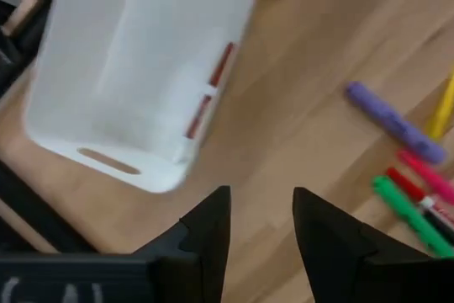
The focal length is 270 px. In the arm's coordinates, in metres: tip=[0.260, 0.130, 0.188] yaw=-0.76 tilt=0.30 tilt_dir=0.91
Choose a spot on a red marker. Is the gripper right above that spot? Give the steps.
Red marker: pixel (410, 188)
Where the gripper would land: (257, 163)
Gap right in the image ~ 0.163 m
Gap up in the image ~ -0.029 m
Image right, in the arm's axes = (cos(yaw), sin(yaw)) = (cos(-0.76), sin(-0.76)) = (0.725, -0.689)
Image up, in the arm's axes = (-sin(yaw), cos(yaw)) = (0.689, 0.725)
Move = gap right * image right + gap up * image up = 0.163 * (0.725, -0.689) + (-0.029) * (0.689, 0.725) = (0.098, -0.133) m
New position = tip + move = (0.260, 0.130) + (0.098, -0.133) = (0.358, -0.003) m
Length of the move = sqrt(0.098**2 + (-0.133)**2) = 0.165 m
Lined up (within 0.02 m)? 0.165 >= 0.02, so no
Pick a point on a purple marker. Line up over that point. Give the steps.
Purple marker: pixel (425, 147)
Where the gripper would land: (257, 163)
Gap right in the image ~ 0.169 m
Gap up in the image ~ 0.016 m
Image right, in the arm's axes = (cos(yaw), sin(yaw)) = (cos(-0.76), sin(-0.76)) = (0.725, -0.689)
Image up, in the arm's axes = (-sin(yaw), cos(yaw)) = (0.689, 0.725)
Move = gap right * image right + gap up * image up = 0.169 * (0.725, -0.689) + 0.016 * (0.689, 0.725) = (0.134, -0.105) m
New position = tip + move = (0.260, 0.130) + (0.134, -0.105) = (0.394, 0.025) m
Length of the move = sqrt(0.134**2 + (-0.105)**2) = 0.170 m
Lined up before moving (within 0.02 m)? 0.170 >= 0.02, so no
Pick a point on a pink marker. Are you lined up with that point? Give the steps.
Pink marker: pixel (440, 185)
Where the gripper would land: (257, 163)
Gap right in the image ~ 0.192 m
Gap up in the image ~ -0.025 m
Image right, in the arm's axes = (cos(yaw), sin(yaw)) = (cos(-0.76), sin(-0.76)) = (0.725, -0.689)
Image up, in the arm's axes = (-sin(yaw), cos(yaw)) = (0.689, 0.725)
Move = gap right * image right + gap up * image up = 0.192 * (0.725, -0.689) + (-0.025) * (0.689, 0.725) = (0.122, -0.150) m
New position = tip + move = (0.260, 0.130) + (0.122, -0.150) = (0.382, -0.020) m
Length of the move = sqrt(0.122**2 + (-0.150)**2) = 0.193 m
Lined up (within 0.02 m)? 0.193 >= 0.02, so no
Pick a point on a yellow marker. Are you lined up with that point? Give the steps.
Yellow marker: pixel (444, 110)
Where the gripper would land: (257, 163)
Gap right in the image ~ 0.190 m
Gap up in the image ~ 0.053 m
Image right, in the arm's axes = (cos(yaw), sin(yaw)) = (cos(-0.76), sin(-0.76)) = (0.725, -0.689)
Image up, in the arm's axes = (-sin(yaw), cos(yaw)) = (0.689, 0.725)
Move = gap right * image right + gap up * image up = 0.190 * (0.725, -0.689) + 0.053 * (0.689, 0.725) = (0.174, -0.092) m
New position = tip + move = (0.260, 0.130) + (0.174, -0.092) = (0.434, 0.038) m
Length of the move = sqrt(0.174**2 + (-0.092)**2) = 0.197 m
Lined up (within 0.02 m)? 0.197 >= 0.02, so no
